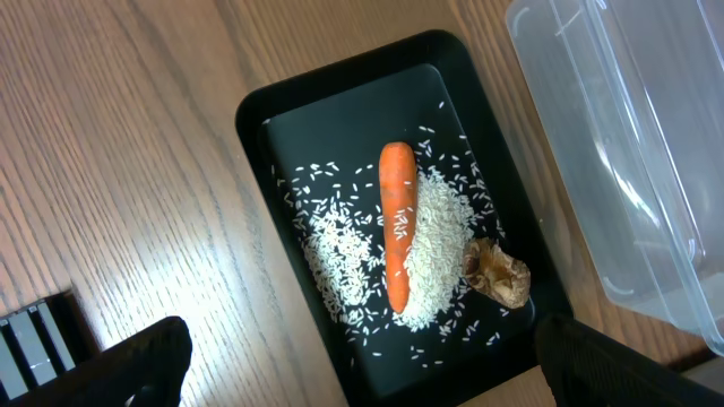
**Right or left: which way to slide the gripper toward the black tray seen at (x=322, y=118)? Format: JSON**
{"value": "left"}

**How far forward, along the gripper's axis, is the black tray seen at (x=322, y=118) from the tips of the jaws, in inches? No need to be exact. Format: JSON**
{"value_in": 9}

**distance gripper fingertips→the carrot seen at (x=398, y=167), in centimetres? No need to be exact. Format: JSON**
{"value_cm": 20}

